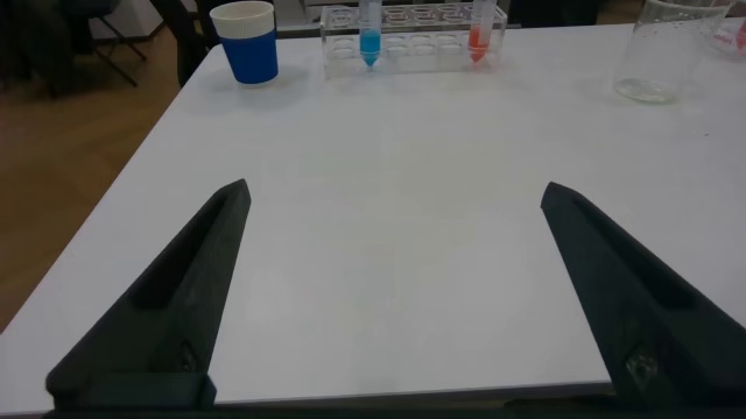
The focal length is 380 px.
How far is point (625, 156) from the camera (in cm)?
37.0
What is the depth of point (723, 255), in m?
0.278
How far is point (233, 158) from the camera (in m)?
0.390
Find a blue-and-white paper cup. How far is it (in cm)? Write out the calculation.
Pixel: (258, 57)
Edge pixels: (223, 45), (275, 41)
Size in the image = √((275 − 223)² + (45 − 41)²) = 52 px
Real size ≈ 6.5 cm
Depth = focal length × real size / size in the image = 380 × 6.5 / 52 = 47.5 cm
